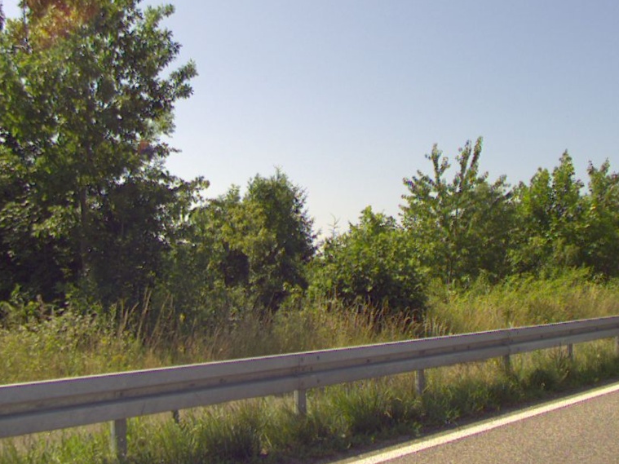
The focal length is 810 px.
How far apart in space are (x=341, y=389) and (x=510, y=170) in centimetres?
1884

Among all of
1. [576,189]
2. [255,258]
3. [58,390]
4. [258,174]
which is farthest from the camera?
[576,189]

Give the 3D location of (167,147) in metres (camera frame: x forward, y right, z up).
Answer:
(17.08, -3.05, 1.74)

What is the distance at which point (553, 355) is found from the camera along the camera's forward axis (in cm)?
1100

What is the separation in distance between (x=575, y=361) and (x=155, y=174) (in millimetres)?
9909

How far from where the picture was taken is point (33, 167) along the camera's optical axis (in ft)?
45.4

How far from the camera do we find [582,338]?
11759mm

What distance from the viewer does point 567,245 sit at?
111 ft

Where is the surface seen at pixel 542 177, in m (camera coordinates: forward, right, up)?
(35.43, 9.69, 2.17)

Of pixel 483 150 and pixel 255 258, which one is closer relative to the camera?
pixel 255 258

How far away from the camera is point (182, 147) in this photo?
17041 millimetres

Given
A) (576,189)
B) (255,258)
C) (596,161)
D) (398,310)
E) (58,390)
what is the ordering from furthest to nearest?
(596,161), (576,189), (255,258), (398,310), (58,390)

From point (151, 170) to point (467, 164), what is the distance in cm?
1267

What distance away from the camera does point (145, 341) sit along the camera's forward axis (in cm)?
1213

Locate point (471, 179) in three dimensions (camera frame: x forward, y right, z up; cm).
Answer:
(2645, 507, 157)

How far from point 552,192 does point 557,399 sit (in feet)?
91.6

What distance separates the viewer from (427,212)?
945 inches

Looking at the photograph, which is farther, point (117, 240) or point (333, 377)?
point (117, 240)

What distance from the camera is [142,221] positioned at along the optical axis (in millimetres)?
14109

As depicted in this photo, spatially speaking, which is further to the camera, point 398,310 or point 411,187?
point 411,187

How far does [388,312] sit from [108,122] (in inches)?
237

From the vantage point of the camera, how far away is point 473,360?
9179 millimetres

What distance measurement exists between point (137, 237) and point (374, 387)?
852 centimetres
